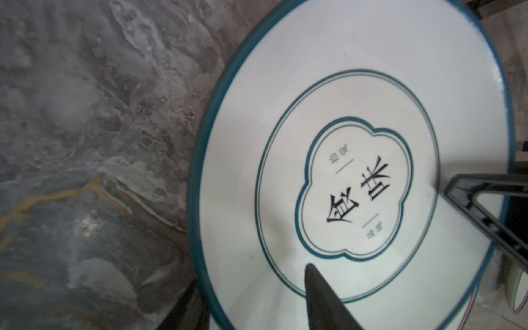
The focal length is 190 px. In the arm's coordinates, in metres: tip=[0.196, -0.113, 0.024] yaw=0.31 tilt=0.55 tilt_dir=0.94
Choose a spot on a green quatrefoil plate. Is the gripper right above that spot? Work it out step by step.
Green quatrefoil plate: pixel (342, 143)
Where the gripper would land: (256, 268)
Gap right in the image ≈ 0.053 m
Gap up in the image ≈ 0.061 m
Image right, in the arm's axes = (cos(yaw), sin(yaw)) = (cos(0.31), sin(0.31)) = (0.952, 0.305)
Image up, in the arm's axes = (-sin(yaw), cos(yaw)) = (-0.305, 0.952)
Move = gap right × image right + gap up × image up = 0.053 × (0.952, 0.305) + 0.061 × (-0.305, 0.952) = (0.032, 0.074) m
New position = tip + move = (0.196, -0.113) + (0.032, 0.074) = (0.228, -0.039) m
Distance to move = √(0.032² + 0.074²) = 0.081 m
Lined up (within 0.02 m)? 0.081 ≥ 0.02, so no
